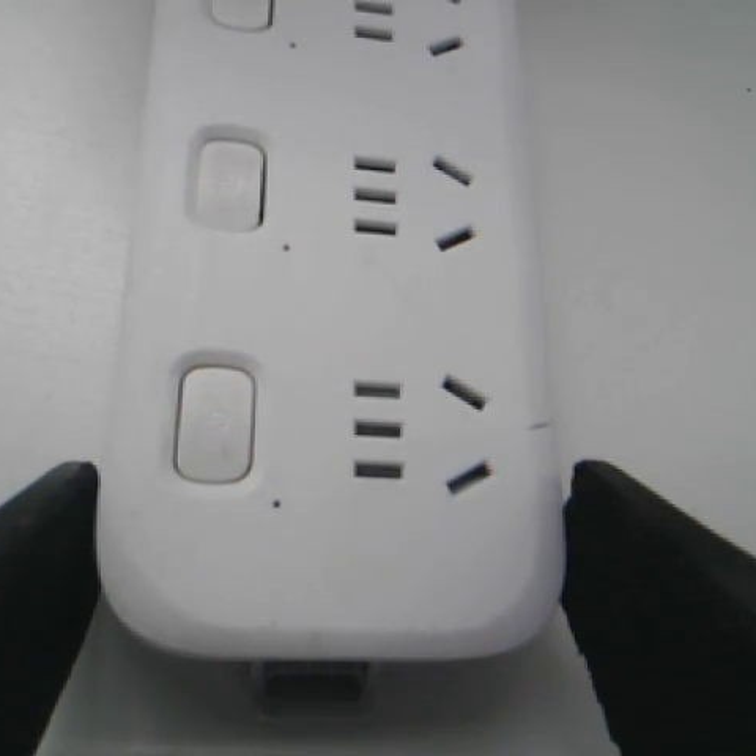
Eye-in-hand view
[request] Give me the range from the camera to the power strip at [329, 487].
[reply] 11.3cm
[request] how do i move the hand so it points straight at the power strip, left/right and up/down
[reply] left 0.2cm; up 1.2cm
